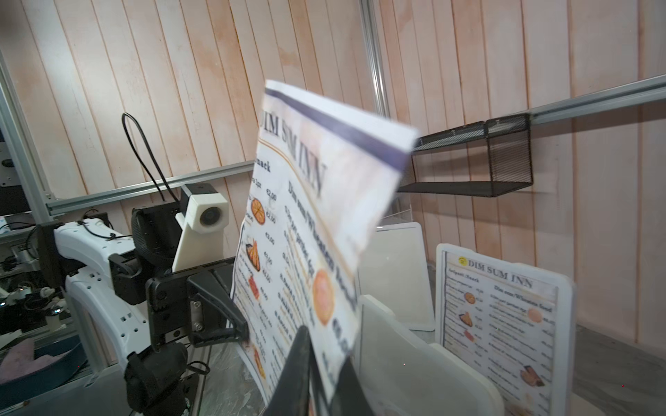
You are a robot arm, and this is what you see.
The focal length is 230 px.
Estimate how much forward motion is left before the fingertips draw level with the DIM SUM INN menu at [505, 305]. 147 millimeters along the approach axis.
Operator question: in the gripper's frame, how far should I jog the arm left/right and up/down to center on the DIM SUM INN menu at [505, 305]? Move the gripper 231 millimeters right and 147 millimeters down.
